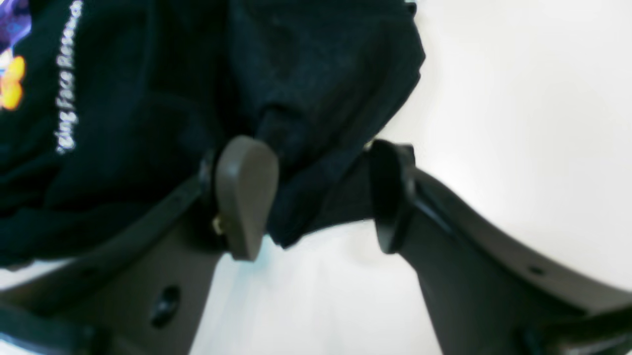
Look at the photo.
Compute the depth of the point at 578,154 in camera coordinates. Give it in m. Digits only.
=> 0.213
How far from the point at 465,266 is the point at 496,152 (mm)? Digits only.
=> 187
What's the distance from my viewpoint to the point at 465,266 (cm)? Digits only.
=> 6.3
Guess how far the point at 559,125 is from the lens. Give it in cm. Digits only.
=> 21.6
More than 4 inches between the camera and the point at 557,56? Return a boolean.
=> True
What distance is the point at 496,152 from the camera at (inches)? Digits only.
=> 8.3
